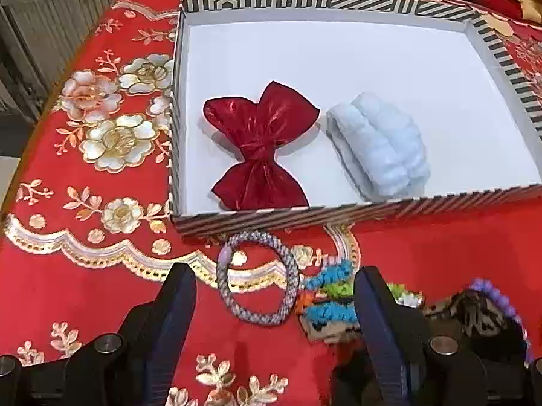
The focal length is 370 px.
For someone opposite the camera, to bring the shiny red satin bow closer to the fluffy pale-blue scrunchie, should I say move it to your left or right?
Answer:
left
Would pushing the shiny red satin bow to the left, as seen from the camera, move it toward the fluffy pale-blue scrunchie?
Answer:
no
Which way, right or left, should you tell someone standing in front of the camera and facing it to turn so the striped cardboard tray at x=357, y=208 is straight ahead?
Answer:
left
